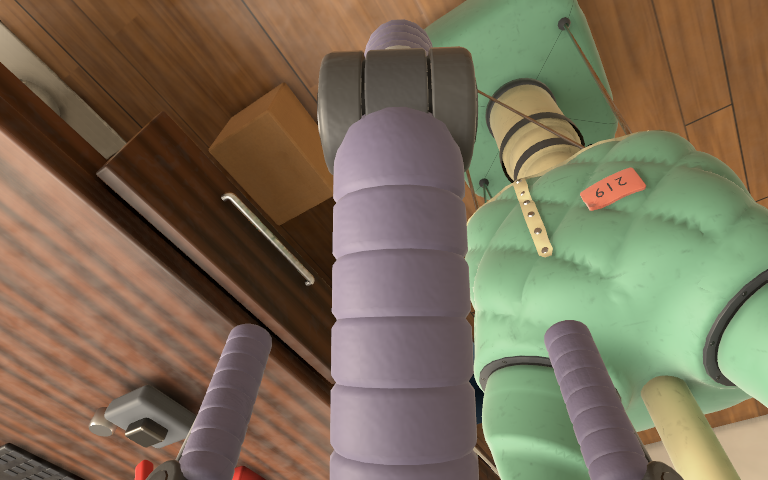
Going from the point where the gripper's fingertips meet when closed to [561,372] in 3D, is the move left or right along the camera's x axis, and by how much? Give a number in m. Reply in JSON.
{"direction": "right", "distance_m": 0.045}

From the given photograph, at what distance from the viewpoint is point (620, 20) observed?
1.239m

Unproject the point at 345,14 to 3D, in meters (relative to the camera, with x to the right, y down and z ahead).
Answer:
(-0.103, -0.605, 1.248)

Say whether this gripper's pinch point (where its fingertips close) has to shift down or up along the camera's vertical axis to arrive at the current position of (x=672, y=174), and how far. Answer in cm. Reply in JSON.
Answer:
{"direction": "up", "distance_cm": 8.1}

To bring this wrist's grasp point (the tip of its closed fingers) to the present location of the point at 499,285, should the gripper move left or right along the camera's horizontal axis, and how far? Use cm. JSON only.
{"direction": "right", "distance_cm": 13.3}

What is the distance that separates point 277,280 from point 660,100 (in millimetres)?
1214

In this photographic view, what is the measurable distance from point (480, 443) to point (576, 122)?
1.947m

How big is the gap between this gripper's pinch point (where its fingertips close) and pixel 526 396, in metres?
0.439

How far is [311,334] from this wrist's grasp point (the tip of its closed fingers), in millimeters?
890

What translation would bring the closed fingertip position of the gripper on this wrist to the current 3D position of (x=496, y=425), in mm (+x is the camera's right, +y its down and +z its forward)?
(117, 196, 376)

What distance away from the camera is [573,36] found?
1031mm

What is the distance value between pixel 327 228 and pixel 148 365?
2.783ft

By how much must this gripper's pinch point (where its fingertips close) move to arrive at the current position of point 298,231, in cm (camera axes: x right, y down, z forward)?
(-31.7, -3.8, 156.3)

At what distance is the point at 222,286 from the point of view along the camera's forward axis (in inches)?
33.53

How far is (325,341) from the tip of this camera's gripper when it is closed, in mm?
925

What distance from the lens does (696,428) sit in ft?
1.628

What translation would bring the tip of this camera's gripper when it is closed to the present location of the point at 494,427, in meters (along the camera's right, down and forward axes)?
(0.115, 0.198, 0.376)

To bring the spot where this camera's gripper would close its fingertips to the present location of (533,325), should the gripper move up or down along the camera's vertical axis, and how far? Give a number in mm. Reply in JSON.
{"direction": "down", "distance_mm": 90}

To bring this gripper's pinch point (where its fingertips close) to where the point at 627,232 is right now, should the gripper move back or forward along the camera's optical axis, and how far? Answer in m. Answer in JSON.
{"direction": "forward", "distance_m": 0.375}

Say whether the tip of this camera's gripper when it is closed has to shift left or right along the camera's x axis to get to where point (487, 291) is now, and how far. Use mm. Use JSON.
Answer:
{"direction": "right", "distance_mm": 121}
